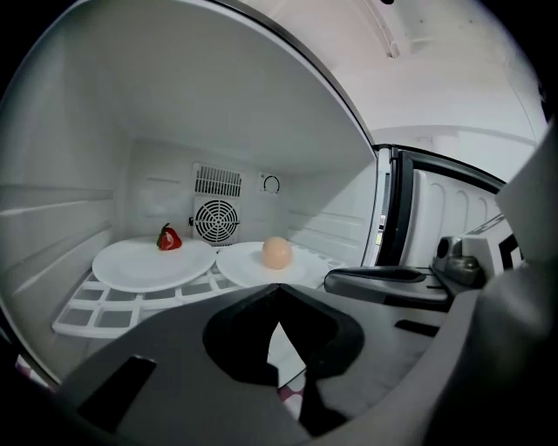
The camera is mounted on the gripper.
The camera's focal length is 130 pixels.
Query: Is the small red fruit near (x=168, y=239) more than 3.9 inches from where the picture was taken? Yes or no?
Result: yes
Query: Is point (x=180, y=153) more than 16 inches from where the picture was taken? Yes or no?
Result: no
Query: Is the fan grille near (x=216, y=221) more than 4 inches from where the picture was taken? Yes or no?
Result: yes
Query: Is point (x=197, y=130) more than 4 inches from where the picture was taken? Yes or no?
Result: yes
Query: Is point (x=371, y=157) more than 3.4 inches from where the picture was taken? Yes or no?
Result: yes
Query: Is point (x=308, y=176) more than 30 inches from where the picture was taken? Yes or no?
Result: no
